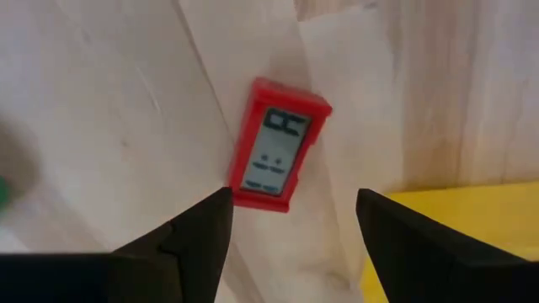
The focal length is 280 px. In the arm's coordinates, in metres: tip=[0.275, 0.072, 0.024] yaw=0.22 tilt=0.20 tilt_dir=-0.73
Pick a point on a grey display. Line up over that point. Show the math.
Grey display: pixel (285, 125)
Spot straight below the gripper: (284, 161)
Error right in the image ≈ 0.000 m
Error up in the image ≈ 0.019 m
Image right, in the arm's axes = (cos(yaw), sin(yaw)) = (cos(0.22), sin(0.22)) = (0.976, 0.218)
Image up, in the arm's axes = (-sin(yaw), cos(yaw)) = (-0.218, 0.976)
Move = error right × image right + error up × image up = 0.000 × (0.976, 0.218) + 0.019 × (-0.218, 0.976) = (-0.004, 0.019) m
Target = tip + move = (0.275, 0.072) + (-0.004, 0.019) = (0.271, 0.091) m
Length of the move = √((-0.004)² + 0.019²) = 0.019 m
Already lined up (within 0.02 m)? 0.019 < 0.02, so yes
